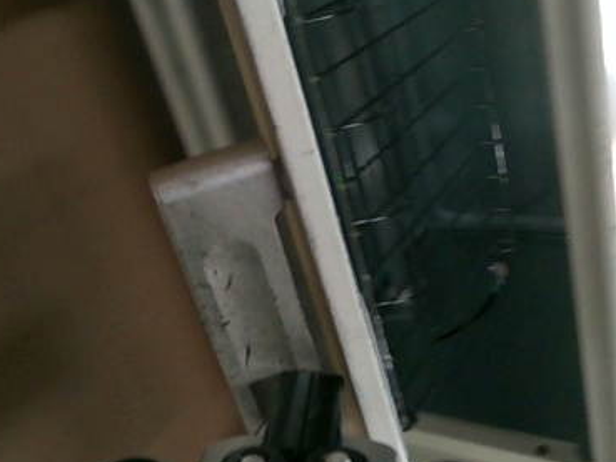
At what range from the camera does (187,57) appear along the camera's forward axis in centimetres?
25.5

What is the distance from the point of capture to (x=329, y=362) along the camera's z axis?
6.58 inches

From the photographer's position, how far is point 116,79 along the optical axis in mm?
291

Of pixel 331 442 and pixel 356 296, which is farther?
pixel 356 296

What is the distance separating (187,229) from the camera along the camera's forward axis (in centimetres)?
15.9

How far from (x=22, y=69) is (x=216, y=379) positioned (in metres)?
0.184

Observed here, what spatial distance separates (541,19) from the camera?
0.574 ft

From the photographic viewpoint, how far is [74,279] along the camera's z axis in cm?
28.0

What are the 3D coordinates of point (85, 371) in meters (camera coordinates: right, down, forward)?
(-0.094, 0.059, 0.288)

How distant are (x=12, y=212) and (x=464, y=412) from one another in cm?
23.1

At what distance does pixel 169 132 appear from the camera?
0.318m

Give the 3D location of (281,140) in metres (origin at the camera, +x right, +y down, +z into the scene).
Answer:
(-0.006, -0.020, 0.145)

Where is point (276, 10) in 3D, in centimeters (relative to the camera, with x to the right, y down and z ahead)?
(-0.7, -4.7, 13.5)

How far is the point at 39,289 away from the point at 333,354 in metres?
0.153

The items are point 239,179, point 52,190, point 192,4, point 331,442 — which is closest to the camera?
point 331,442

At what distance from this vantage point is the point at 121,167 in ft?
0.974

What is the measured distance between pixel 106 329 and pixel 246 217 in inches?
6.43

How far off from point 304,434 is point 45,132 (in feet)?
0.628

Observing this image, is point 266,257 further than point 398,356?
No

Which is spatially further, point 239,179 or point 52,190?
point 52,190

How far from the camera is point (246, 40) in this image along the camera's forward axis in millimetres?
136

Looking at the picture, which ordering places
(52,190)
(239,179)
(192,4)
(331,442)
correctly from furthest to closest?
(52,190)
(192,4)
(239,179)
(331,442)

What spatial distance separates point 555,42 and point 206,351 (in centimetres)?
24.0
